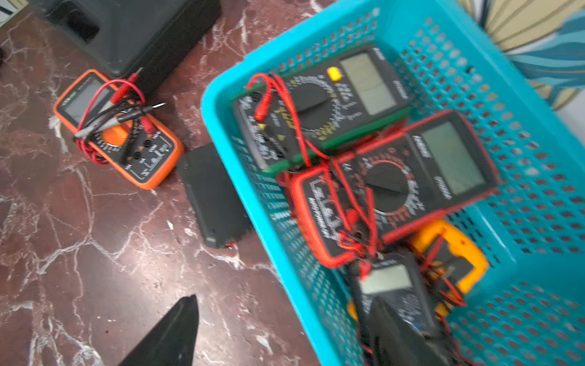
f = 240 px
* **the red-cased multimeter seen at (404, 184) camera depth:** 8.9 inches
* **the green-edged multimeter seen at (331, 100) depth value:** 8.9 inches
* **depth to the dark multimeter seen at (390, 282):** 8.9 inches
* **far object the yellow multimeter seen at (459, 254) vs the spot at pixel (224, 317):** the spot at pixel (224, 317)
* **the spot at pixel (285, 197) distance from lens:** 11.1 inches
